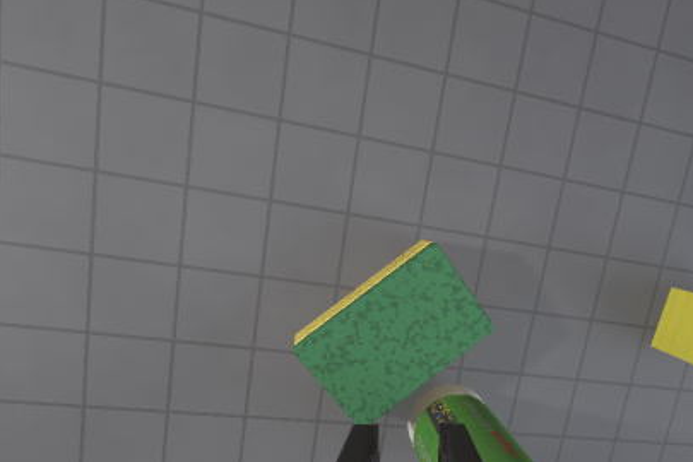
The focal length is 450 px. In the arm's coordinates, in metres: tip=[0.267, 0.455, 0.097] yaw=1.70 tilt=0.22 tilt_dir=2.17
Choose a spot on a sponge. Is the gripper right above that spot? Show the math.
Sponge: at (392, 332)
Where the gripper would land: (367, 334)
Error right in the image ≈ 0.013 m
Error up in the image ≈ 0.000 m
Image right, in the arm's axes = (cos(yaw), sin(yaw)) = (cos(1.70), sin(1.70)) = (-0.129, 0.992)
Image up, in the arm's axes = (-sin(yaw), cos(yaw)) = (-0.992, -0.129)
Move = error right × image right + error up × image up = 0.013 × (-0.129, 0.992) + 0.000 × (-0.992, -0.129) = (-0.002, 0.013) m
Target = tip + move = (0.267, 0.455) + (-0.002, 0.013) = (0.265, 0.468) m
Distance to move = √((-0.002)² + 0.013²) = 0.013 m
Lined up (within 0.02 m)? 0.013 < 0.02, so yes
